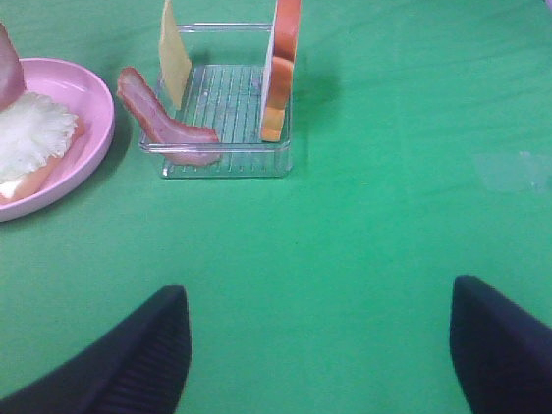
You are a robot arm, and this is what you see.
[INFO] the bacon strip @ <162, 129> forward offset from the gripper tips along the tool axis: 33.9 cm
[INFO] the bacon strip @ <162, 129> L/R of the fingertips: Left
